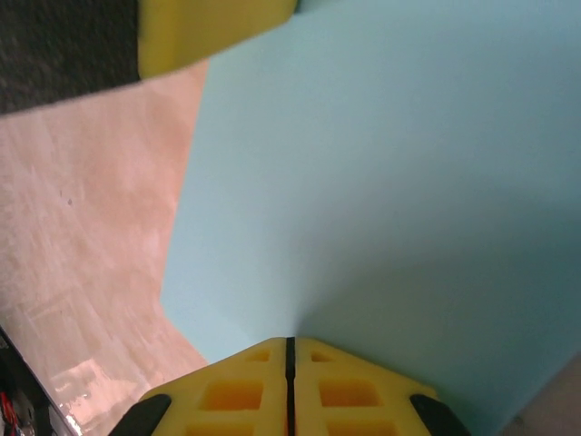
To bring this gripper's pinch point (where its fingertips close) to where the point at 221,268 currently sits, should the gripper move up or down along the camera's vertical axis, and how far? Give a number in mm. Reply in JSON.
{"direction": "up", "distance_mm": 21}

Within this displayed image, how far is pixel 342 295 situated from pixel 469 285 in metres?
0.028

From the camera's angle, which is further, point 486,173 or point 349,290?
point 349,290

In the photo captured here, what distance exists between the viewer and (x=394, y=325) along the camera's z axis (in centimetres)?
7.6

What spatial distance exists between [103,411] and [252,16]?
0.225 m

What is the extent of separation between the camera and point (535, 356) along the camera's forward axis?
0.061 metres

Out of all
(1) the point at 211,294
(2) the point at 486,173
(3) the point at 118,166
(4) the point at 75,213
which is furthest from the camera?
(4) the point at 75,213

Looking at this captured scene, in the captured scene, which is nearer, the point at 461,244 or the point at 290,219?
the point at 461,244

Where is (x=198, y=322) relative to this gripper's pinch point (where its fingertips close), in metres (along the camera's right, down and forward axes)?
(-0.032, -0.001, 0.029)

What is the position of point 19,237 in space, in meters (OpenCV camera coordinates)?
(-0.181, 0.010, 0.235)

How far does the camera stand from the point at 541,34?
0.051 meters

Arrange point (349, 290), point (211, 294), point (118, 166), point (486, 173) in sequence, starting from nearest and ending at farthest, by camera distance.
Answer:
point (486, 173) < point (349, 290) < point (211, 294) < point (118, 166)

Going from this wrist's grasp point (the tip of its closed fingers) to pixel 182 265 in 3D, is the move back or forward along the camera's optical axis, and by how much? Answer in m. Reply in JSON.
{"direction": "forward", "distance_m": 0.028}

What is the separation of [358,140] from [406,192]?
14mm

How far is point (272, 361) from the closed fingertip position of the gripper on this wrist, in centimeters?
1.8

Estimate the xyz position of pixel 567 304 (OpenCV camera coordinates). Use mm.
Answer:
(44, 13, 56)

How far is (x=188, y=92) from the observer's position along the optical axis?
10.1 centimetres

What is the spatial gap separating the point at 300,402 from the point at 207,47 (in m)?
0.061

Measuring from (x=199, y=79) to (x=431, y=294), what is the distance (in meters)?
0.080

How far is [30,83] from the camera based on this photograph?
0.155 ft

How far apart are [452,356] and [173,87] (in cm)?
10.0

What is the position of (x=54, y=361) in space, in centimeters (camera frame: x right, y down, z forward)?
(-16.2, 9.6, 24.3)

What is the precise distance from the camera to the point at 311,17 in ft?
0.239

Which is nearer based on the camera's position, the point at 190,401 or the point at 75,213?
the point at 190,401

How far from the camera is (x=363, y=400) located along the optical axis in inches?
2.80

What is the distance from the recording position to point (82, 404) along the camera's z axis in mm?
225

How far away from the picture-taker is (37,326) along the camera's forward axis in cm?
25.3
